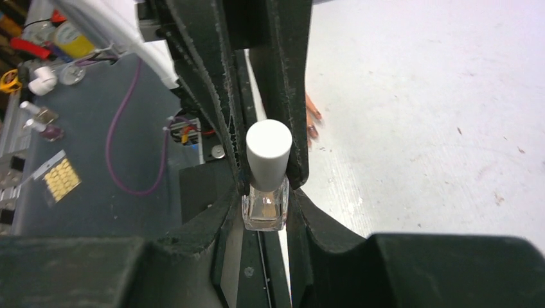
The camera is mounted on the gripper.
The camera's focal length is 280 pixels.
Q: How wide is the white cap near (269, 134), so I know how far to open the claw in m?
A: 0.014
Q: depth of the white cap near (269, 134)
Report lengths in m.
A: 0.092
